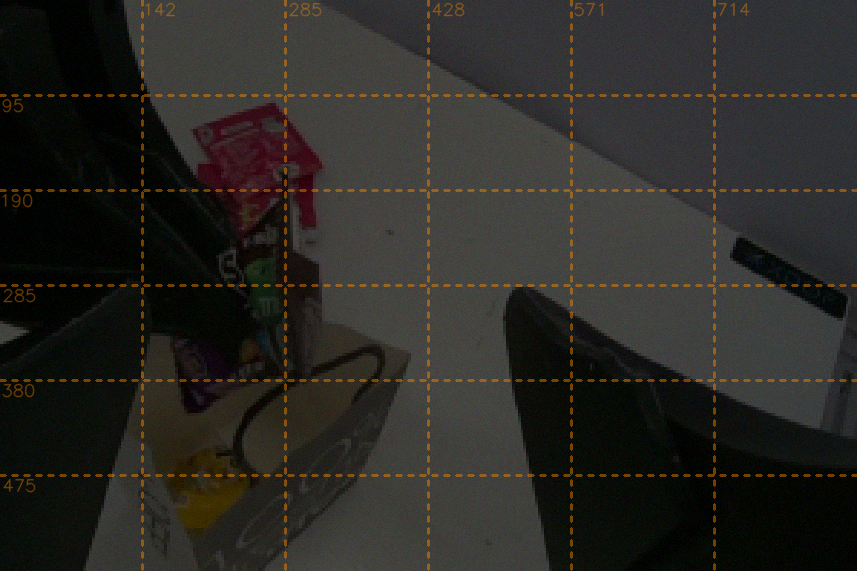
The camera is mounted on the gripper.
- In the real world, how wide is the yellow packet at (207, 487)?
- About 31mm
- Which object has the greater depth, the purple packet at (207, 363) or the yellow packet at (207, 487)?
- The yellow packet
